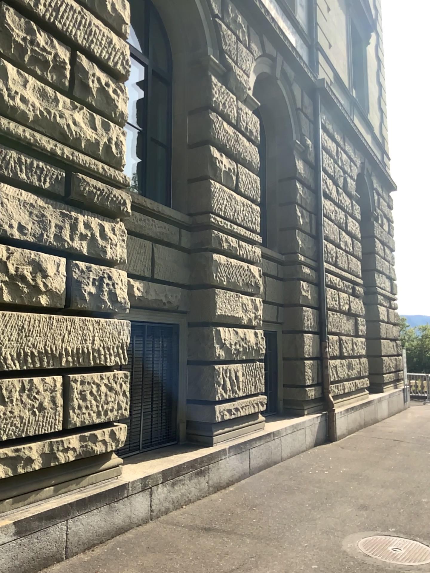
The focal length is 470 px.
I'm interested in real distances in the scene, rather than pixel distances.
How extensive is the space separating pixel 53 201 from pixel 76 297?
2.85 feet

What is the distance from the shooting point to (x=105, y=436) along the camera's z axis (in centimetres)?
442

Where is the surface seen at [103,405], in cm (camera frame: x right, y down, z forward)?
(-104, 117, 443)

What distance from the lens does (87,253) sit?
4.45m

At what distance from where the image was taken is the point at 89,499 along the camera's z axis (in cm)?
398

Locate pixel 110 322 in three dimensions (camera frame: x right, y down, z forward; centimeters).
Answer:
(-101, 41, 460)

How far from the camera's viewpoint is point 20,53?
4.01m

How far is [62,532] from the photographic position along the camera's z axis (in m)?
3.75

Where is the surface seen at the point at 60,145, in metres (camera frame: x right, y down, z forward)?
(-1.40, -1.23, 4.32)

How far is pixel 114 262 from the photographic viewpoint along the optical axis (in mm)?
4805

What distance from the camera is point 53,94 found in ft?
14.1

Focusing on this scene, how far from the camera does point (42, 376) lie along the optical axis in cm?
385

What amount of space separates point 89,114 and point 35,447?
3147mm

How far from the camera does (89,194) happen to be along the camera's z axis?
457 centimetres
